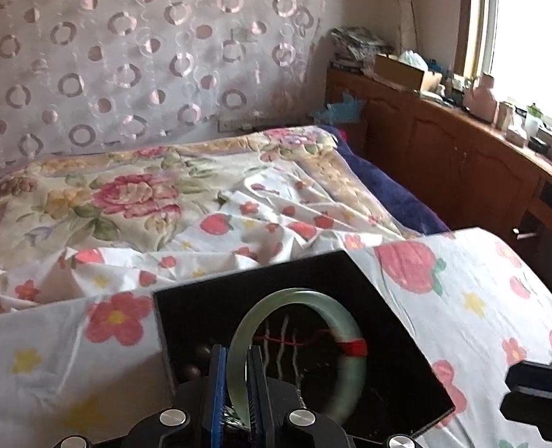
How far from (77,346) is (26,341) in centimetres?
5.1

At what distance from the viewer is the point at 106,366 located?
0.589 feet

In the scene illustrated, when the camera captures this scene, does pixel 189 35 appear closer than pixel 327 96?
Yes

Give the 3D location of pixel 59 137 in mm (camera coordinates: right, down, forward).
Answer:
(-1224, -560, 1517)

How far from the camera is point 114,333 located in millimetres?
203

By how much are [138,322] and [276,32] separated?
6.413ft

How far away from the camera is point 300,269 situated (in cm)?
20.0

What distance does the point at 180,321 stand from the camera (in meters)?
0.176

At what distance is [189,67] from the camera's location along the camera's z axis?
5.463 feet

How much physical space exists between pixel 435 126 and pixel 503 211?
508 millimetres

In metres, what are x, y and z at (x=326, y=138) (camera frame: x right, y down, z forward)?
(0.204, -0.341, 1.239)

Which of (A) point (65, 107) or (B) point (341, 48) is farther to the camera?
(B) point (341, 48)

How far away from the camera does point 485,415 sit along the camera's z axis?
16.8cm

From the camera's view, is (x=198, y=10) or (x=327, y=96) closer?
(x=198, y=10)

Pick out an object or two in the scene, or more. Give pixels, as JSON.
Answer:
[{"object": "pale green bangle", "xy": [297, 354]}]

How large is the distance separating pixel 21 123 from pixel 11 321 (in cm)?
180.7

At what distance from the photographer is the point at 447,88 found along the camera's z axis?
1.503 m

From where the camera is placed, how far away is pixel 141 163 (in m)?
1.065
